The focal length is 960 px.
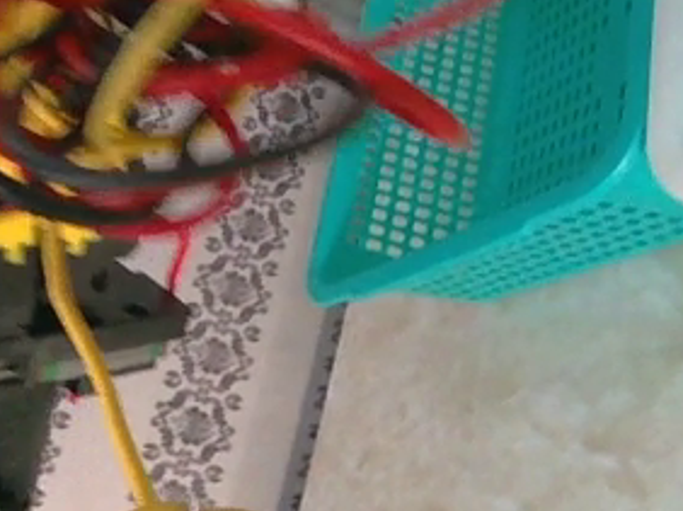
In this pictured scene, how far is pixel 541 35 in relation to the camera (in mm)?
662

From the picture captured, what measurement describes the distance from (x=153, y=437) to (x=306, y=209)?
0.807ft

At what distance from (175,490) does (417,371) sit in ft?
0.764

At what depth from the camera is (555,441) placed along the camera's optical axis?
20.27 inches

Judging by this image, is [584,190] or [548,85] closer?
[584,190]

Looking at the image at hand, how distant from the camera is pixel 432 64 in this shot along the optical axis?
0.662m

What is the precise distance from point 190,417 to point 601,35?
0.419m

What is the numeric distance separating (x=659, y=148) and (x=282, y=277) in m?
0.505

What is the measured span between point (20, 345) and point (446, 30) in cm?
52.2

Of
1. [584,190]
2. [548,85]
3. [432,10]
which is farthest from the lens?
[432,10]

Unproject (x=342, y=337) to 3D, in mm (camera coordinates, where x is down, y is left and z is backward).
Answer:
(63, 1, -757)

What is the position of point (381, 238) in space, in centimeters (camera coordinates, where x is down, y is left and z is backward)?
(-1.1, -2.3, -60.5)

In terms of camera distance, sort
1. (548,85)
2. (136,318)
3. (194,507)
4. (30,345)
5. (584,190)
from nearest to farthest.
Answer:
(30,345) < (136,318) < (584,190) < (548,85) < (194,507)

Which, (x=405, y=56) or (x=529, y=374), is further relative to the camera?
(x=405, y=56)

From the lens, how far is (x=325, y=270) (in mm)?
582

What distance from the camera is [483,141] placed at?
2.144 ft

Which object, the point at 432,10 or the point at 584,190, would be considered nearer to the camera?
the point at 584,190

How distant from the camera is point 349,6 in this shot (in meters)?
0.902

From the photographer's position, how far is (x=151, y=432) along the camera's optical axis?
2.459ft

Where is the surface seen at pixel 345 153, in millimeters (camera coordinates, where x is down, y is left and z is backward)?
(-66, -1, -617)

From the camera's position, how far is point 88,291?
22.1cm

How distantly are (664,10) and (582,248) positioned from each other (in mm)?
135

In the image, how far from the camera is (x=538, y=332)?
0.560 metres
